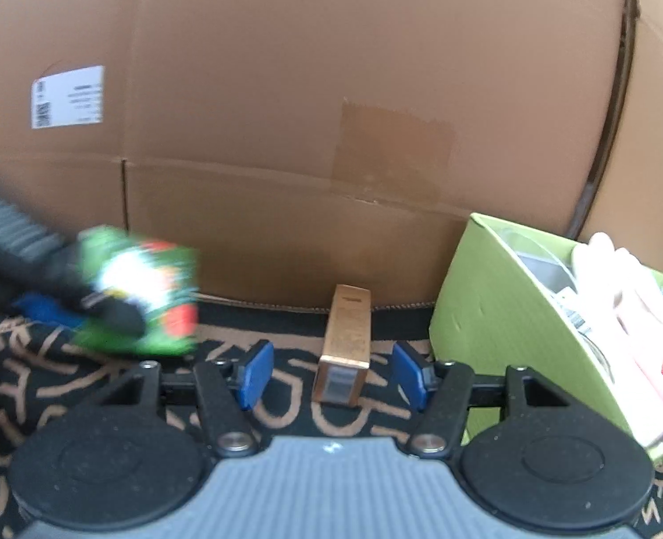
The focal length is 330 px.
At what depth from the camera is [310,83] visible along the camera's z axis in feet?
0.59

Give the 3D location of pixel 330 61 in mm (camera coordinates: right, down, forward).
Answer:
(-1, -127, 173)

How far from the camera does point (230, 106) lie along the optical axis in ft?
0.59

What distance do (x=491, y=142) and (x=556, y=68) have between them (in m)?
0.09

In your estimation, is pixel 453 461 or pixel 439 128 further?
pixel 439 128

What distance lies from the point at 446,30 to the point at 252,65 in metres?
0.13

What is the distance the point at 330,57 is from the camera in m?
0.17

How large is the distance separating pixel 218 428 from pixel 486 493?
0.173 ft

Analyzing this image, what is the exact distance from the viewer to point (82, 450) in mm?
43

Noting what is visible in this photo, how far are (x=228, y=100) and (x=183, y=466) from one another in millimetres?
196

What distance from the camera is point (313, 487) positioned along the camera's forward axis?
0.05 meters

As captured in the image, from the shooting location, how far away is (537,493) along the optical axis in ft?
0.12

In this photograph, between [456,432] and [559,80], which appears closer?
[456,432]

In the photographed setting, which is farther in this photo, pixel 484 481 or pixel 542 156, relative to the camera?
pixel 542 156

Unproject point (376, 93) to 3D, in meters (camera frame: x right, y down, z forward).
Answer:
(0.028, -0.110, 0.184)

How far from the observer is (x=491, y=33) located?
16.4 cm

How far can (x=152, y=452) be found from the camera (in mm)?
48
